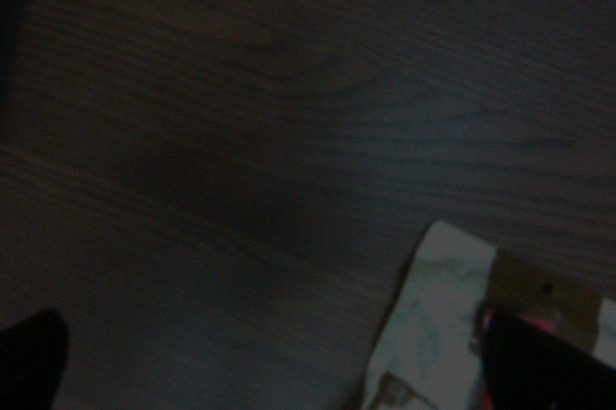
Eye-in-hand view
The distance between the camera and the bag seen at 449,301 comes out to 24.3 centimeters.
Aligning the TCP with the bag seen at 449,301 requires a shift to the right.
